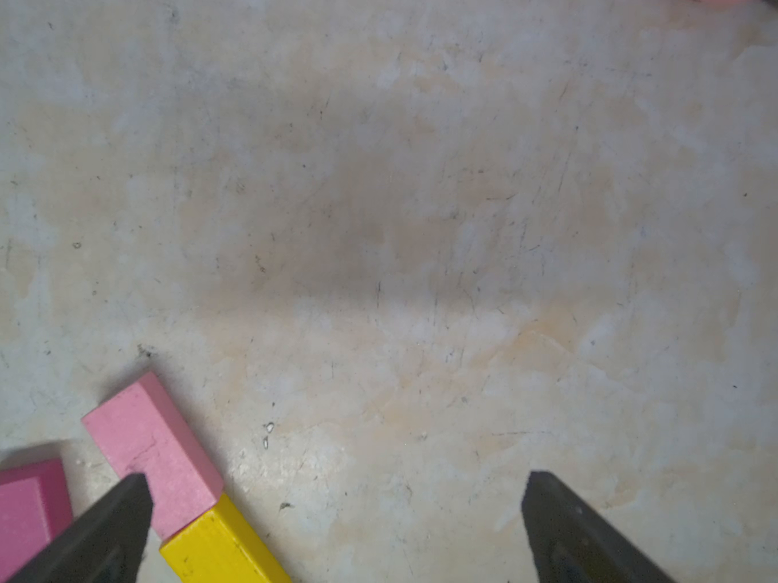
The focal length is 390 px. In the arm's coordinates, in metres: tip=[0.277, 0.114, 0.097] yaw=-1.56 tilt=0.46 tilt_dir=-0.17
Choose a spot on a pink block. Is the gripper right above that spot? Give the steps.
Pink block: pixel (149, 455)
Going straight down, the gripper lands at: (328, 369)
Error right in the image ≈ -0.073 m
Error up in the image ≈ -0.027 m
Image right, in the arm's axes = (cos(yaw), sin(yaw)) = (cos(-1.56), sin(-1.56)) = (0.011, -1.000)
Image up, in the arm's axes = (-sin(yaw), cos(yaw)) = (1.000, 0.011)
Move = error right × image right + error up × image up = -0.073 × (0.011, -1.000) + (-0.027) × (1.000, 0.011) = (-0.028, 0.073) m
New position = tip + move = (0.277, 0.114) + (-0.028, 0.073) = (0.249, 0.187) m
Distance to move = √((-0.028)² + 0.073²) = 0.078 m
Lined up (within 0.02 m)? 0.078 ≥ 0.02, so no
